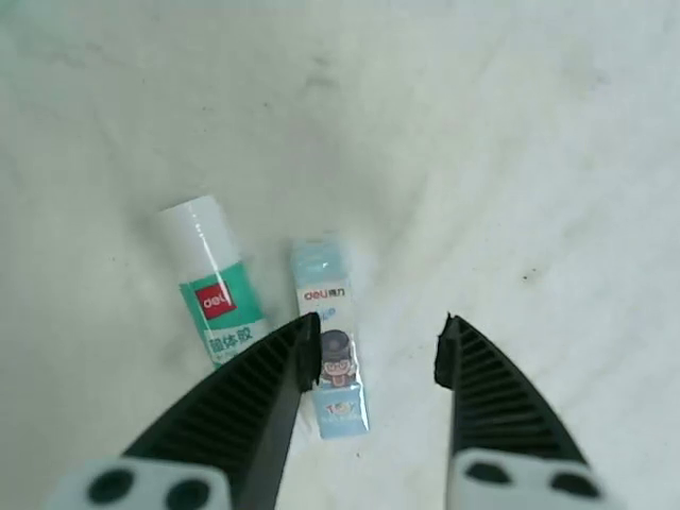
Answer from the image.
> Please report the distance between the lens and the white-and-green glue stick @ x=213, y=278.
14.3 cm
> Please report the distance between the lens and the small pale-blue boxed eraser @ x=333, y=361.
15.1 cm
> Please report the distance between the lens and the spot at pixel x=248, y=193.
15.0 cm
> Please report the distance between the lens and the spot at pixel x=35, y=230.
14.9 cm
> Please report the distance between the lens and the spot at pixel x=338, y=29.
14.5 cm
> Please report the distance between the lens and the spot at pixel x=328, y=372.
15.2 cm
